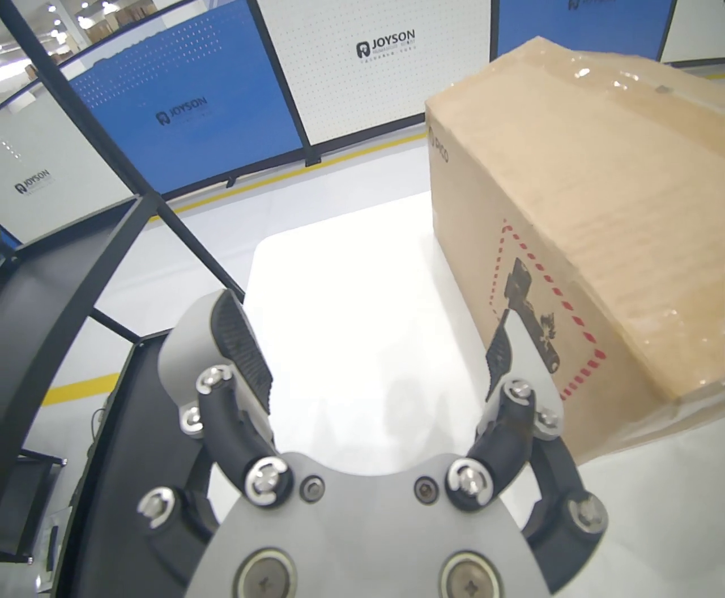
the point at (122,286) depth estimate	166 cm.
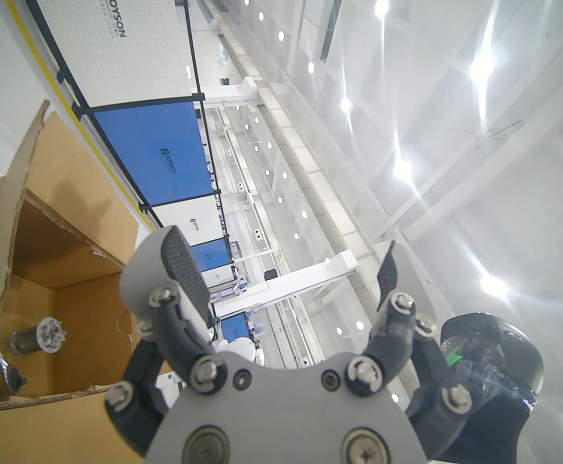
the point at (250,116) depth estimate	823 cm.
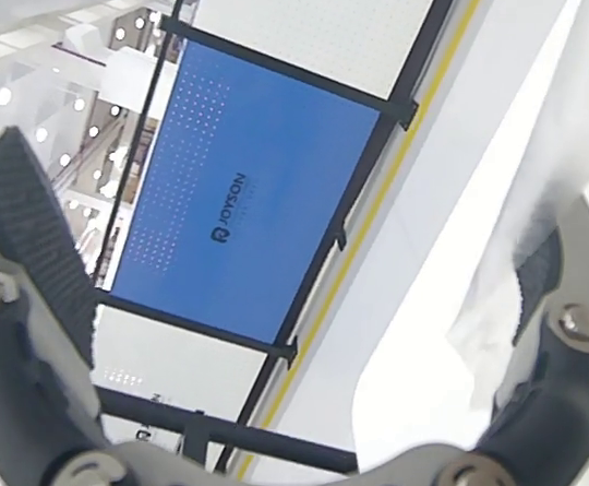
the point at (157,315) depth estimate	291 cm.
